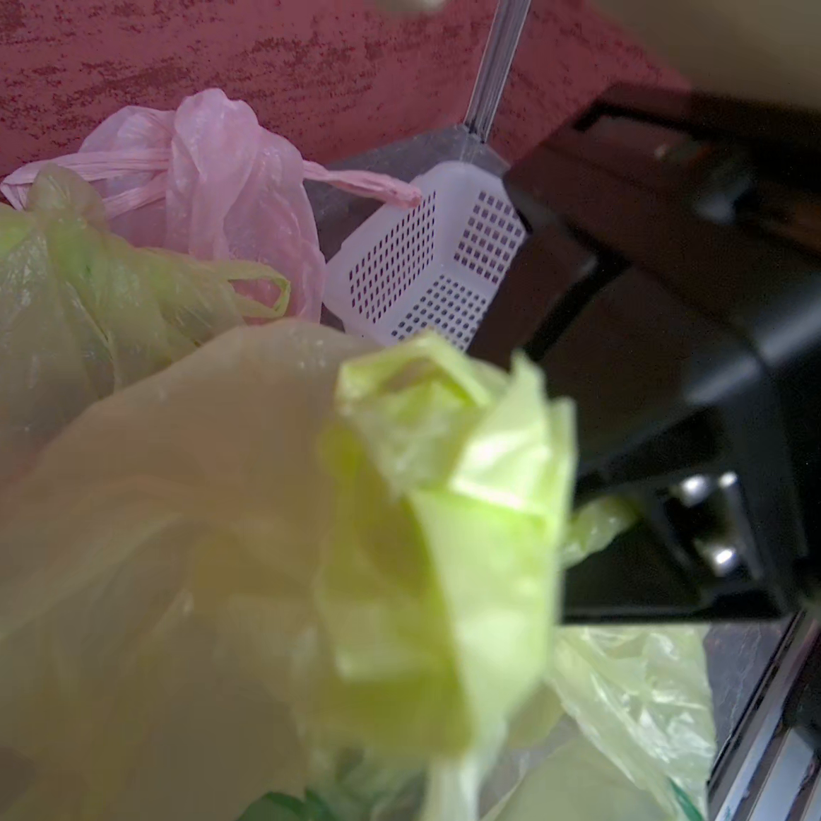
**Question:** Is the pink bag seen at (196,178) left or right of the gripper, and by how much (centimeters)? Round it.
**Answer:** Left 14 centimeters.

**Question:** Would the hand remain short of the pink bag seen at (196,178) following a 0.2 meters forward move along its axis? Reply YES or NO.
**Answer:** YES.

